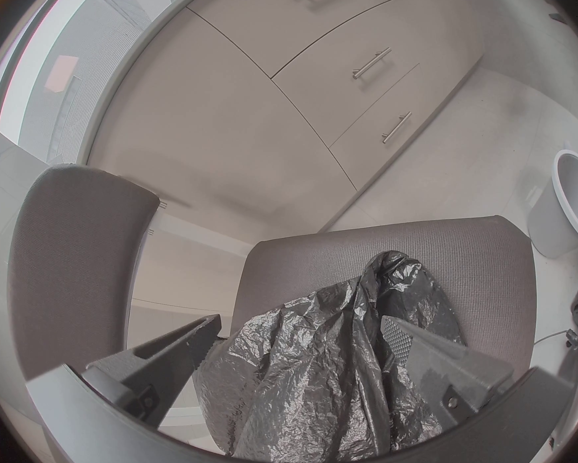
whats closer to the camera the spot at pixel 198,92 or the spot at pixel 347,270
The spot at pixel 347,270.
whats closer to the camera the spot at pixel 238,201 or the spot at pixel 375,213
The spot at pixel 238,201.
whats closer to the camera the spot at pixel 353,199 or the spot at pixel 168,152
The spot at pixel 168,152.
